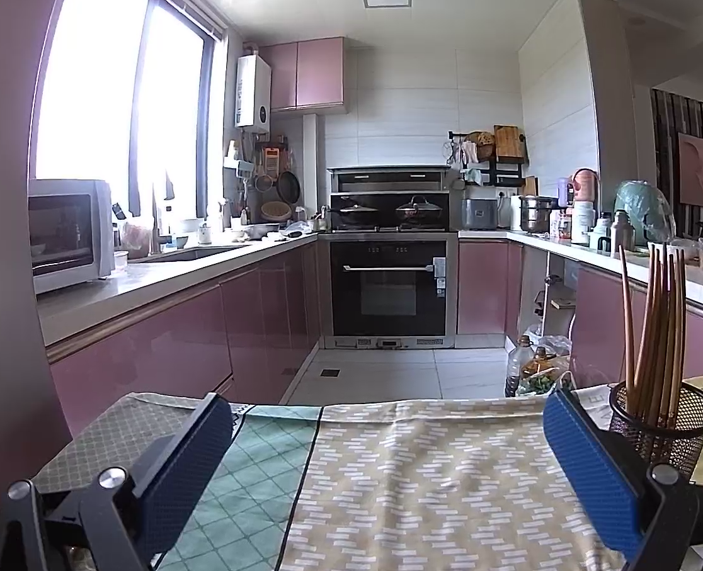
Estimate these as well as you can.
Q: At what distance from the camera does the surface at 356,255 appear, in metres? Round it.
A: 2.50 m.
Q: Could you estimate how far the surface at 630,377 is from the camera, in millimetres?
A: 232 mm.
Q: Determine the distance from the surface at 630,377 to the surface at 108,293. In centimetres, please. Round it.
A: 86 cm.
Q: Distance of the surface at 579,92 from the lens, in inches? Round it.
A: 65 in.
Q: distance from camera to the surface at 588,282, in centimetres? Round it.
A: 123 cm.
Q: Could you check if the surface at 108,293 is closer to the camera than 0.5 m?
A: No.
